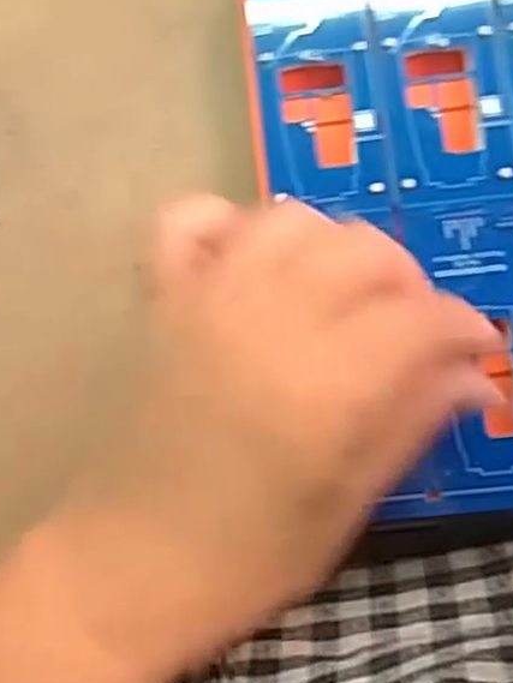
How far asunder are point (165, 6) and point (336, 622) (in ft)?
0.712

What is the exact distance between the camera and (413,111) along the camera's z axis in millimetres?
283

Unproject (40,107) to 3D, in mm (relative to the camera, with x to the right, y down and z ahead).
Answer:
(-78, -85, 304)

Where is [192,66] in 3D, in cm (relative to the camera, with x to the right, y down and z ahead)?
(-2.3, -9.9, 30.4)

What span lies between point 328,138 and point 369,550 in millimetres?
147

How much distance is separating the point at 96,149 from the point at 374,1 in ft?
0.353

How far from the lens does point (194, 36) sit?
30.4 centimetres

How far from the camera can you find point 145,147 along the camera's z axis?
11.87 inches

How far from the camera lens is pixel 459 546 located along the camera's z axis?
319 millimetres

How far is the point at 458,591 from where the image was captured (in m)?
0.298

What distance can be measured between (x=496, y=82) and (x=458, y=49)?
1.6cm

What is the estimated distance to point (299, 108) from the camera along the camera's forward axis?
28.4cm

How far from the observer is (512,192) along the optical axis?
28.3 centimetres

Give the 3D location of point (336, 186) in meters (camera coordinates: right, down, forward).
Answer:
(0.026, -0.051, 0.284)

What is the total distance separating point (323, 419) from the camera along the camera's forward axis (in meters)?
0.202

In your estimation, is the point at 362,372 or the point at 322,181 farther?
the point at 322,181

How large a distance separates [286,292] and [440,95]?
0.354 ft

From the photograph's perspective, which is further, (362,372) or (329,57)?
(329,57)

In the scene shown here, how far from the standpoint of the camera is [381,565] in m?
0.319

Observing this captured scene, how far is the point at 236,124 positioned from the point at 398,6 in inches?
2.65

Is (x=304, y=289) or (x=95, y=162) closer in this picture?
(x=304, y=289)
